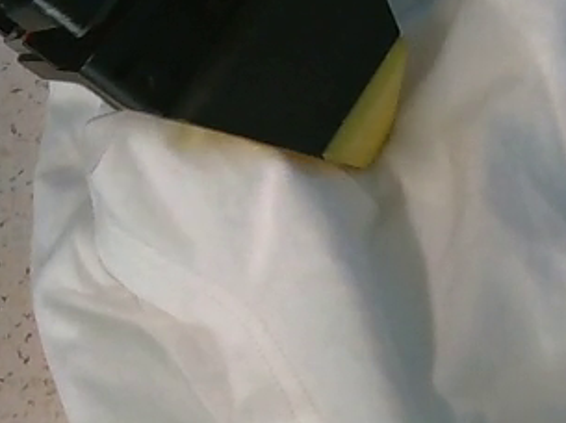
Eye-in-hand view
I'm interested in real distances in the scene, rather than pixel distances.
Straight-line distance, pixel x=401, y=162 to pixel x=474, y=21: 4.2 centimeters.
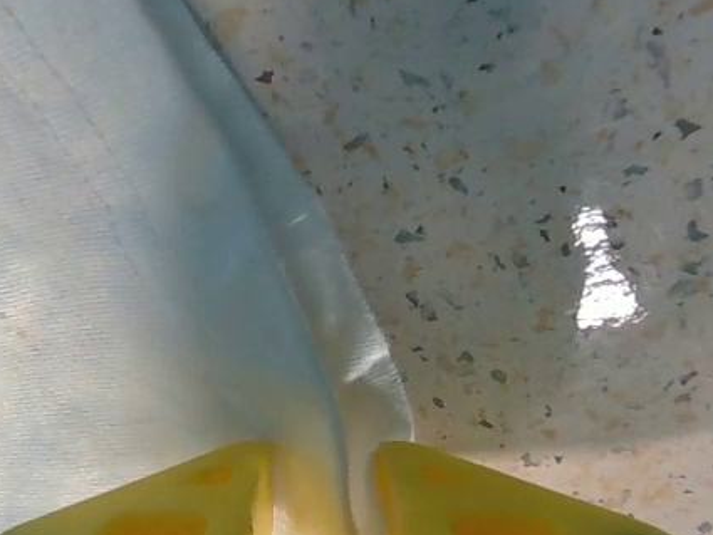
Straight-line distance, pixel x=24, y=245 to pixel x=27, y=148: 1.4 centimeters.
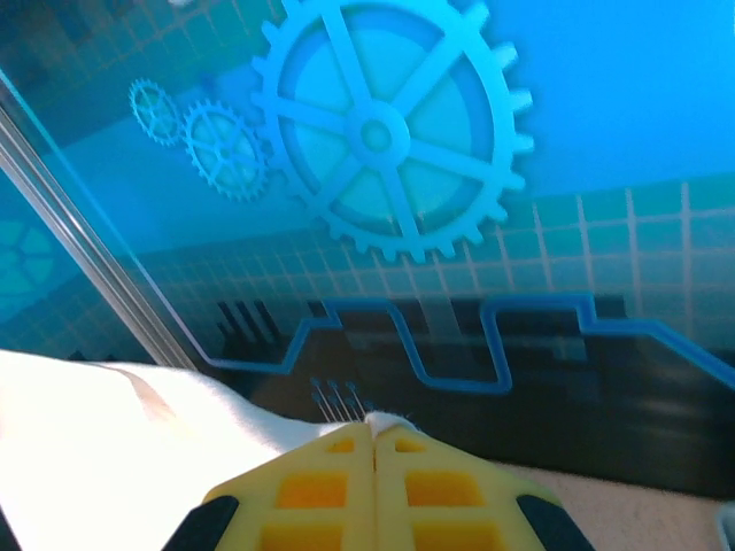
Straight-line distance, pixel x=416, y=237 to pixel x=603, y=327: 20.8 centimeters.
